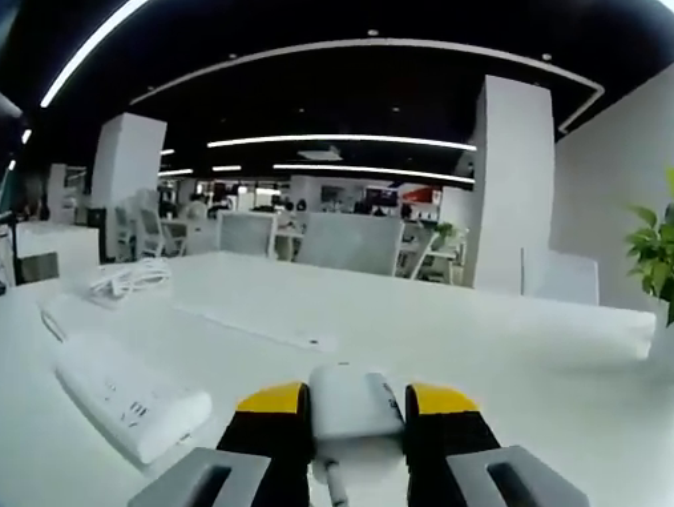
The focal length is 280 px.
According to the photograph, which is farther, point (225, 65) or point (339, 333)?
point (225, 65)

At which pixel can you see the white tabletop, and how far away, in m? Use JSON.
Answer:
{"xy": [533, 359], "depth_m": 0.331}

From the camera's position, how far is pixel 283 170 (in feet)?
14.628

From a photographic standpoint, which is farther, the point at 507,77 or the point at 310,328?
the point at 507,77

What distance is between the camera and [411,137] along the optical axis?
384.3 centimetres

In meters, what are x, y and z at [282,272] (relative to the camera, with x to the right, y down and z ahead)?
(-0.165, 0.055, 0.836)

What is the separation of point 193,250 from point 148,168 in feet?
7.171

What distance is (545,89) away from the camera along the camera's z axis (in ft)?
6.093

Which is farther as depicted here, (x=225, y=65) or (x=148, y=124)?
(x=148, y=124)

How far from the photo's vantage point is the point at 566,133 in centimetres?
226.7

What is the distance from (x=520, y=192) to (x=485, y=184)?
34.8cm

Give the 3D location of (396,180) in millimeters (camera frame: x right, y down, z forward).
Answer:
(917, -1145, 4202)

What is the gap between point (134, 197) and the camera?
304.3 centimetres

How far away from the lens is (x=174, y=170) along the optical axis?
4933mm

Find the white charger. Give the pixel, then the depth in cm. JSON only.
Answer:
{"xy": [354, 402], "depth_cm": 9.4}

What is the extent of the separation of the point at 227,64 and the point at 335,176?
247.3 cm

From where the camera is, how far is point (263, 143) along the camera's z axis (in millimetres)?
4405

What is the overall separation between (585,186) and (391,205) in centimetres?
283.5

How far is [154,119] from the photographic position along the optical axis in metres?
3.671
